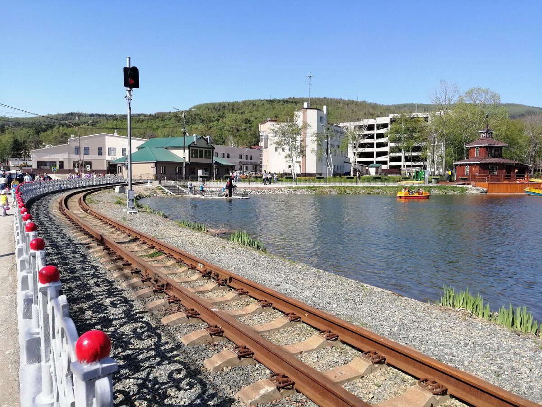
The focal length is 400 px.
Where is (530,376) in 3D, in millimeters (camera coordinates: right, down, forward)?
(3200, 2125, 4875)

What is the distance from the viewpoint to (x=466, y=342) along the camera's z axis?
589 cm

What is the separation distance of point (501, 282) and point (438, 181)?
6083cm

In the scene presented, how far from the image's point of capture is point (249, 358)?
15.8 ft

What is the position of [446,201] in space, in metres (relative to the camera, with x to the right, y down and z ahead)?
(18.98, -0.17, 42.75)

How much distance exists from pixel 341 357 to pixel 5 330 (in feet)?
15.5

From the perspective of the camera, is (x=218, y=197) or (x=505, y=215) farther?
(x=218, y=197)

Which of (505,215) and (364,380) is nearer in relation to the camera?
(364,380)

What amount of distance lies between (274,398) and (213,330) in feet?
5.56

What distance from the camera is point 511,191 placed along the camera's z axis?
194ft

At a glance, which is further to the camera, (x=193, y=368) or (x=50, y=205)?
(x=50, y=205)

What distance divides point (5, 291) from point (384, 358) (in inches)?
273

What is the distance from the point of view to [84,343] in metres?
2.03

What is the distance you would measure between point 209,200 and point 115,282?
1344 inches

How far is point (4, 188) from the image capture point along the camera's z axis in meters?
25.4

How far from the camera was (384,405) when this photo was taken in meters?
3.95

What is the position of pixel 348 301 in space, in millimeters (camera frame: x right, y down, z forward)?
(1546, 1940, 7844)

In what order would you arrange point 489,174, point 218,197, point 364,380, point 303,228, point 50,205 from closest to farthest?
point 364,380 < point 303,228 < point 50,205 < point 218,197 < point 489,174

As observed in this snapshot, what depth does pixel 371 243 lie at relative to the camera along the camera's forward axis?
1756 cm

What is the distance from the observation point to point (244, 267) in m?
10.5

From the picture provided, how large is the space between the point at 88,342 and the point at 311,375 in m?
2.63

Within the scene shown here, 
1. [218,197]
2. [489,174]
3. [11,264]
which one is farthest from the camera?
[489,174]

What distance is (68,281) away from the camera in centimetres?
824
